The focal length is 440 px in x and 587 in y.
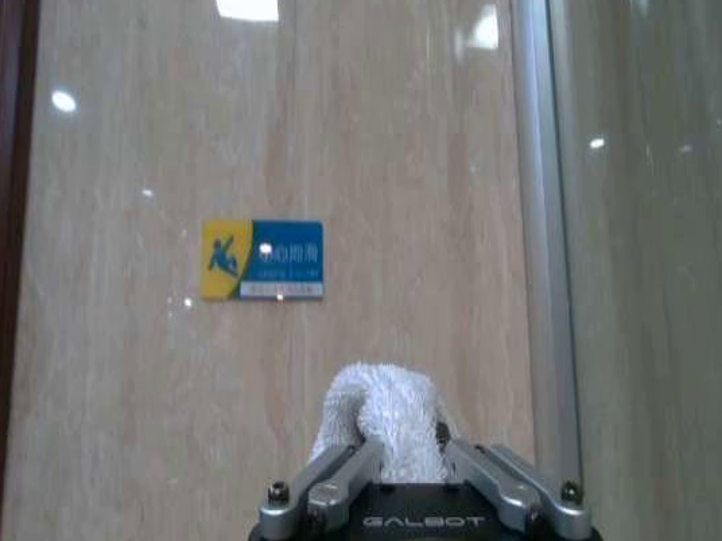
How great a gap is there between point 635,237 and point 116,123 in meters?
0.555

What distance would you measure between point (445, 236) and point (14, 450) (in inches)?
16.34

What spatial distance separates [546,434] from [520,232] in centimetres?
16.2

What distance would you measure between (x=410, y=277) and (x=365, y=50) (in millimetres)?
192

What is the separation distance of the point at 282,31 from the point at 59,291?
0.283 meters

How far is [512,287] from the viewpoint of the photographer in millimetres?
464

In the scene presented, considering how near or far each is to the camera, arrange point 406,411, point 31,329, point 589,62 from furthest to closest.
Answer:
point 589,62 > point 31,329 > point 406,411

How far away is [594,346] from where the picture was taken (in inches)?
18.12

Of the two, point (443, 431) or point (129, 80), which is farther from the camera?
point (129, 80)

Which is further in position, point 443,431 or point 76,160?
point 76,160

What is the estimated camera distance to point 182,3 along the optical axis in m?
0.468

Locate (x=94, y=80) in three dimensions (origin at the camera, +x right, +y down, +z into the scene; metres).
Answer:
(-0.255, -0.137, 0.445)

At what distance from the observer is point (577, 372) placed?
43.5 cm

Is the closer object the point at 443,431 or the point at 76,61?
the point at 443,431

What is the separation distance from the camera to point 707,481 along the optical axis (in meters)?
0.467

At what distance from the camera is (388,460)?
16.1cm

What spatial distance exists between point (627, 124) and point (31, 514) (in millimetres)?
661

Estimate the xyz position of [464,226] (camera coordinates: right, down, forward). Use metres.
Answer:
(0.110, -0.034, 0.468)

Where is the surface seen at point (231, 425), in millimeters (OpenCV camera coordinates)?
(-119, 108, 410)

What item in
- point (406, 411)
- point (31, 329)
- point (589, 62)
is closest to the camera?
point (406, 411)

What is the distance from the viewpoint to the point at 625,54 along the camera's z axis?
51.1 cm

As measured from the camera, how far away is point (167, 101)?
45.0 cm

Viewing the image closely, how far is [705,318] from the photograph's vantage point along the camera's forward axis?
1.633ft
